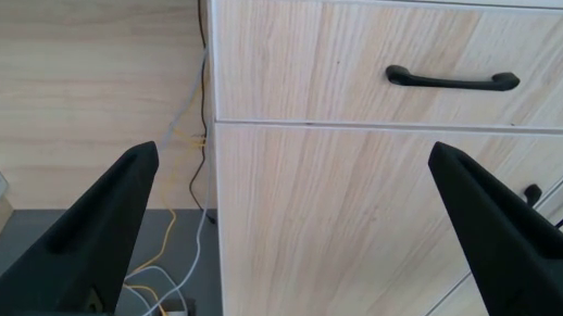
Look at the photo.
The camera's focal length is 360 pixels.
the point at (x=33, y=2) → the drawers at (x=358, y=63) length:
72.7 centimeters.
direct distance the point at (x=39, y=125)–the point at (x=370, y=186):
89.6 centimeters.
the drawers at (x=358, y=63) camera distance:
32.9 centimeters.
